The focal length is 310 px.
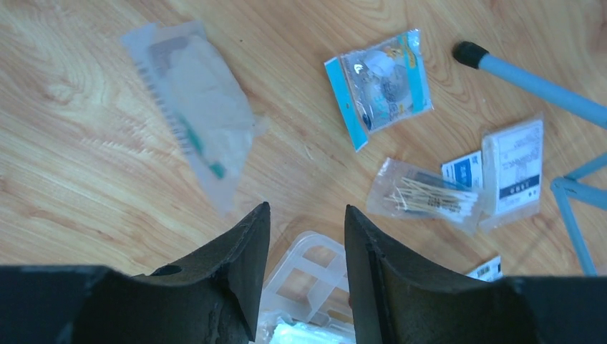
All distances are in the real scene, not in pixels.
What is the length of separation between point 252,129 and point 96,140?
11.5cm

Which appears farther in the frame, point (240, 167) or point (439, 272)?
point (240, 167)

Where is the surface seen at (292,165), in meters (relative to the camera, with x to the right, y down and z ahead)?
(-0.015, -0.009, 0.280)

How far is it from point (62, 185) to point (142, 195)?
0.055 meters

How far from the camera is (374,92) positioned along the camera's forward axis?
0.268 m

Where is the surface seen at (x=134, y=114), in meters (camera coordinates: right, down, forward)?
(-0.130, -0.045, 0.229)

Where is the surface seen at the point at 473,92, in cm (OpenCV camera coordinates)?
(16.8, -8.4, 31.4)

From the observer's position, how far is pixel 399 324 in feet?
0.207

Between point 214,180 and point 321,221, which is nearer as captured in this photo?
point 214,180

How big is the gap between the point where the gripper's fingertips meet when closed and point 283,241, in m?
0.162

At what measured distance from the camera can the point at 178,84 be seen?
0.758ft

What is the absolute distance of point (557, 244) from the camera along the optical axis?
0.440 metres

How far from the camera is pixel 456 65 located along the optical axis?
0.298 meters

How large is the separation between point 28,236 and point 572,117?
56.1 cm

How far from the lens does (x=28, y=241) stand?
234 mm

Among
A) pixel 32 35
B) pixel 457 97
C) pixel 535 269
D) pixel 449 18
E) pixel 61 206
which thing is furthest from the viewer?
pixel 535 269

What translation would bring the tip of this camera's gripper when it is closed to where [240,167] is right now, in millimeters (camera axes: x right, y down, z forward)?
(-57, -24, 116)

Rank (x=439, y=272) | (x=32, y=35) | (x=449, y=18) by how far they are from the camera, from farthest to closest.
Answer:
(x=449, y=18) > (x=32, y=35) > (x=439, y=272)

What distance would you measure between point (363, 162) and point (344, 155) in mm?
21

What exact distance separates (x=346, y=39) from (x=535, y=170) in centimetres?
26.5

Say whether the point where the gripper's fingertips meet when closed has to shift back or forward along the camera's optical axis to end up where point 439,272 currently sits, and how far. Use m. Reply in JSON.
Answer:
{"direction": "back", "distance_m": 0.076}

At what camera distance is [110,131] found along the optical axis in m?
0.227

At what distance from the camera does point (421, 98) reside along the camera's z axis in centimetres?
28.4

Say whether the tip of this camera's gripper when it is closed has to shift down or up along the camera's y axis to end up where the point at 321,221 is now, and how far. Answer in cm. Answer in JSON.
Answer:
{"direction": "down", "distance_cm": 2.8}

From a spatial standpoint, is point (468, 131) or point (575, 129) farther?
point (575, 129)

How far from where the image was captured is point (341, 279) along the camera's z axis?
0.336 metres

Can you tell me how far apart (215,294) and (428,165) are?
0.303m
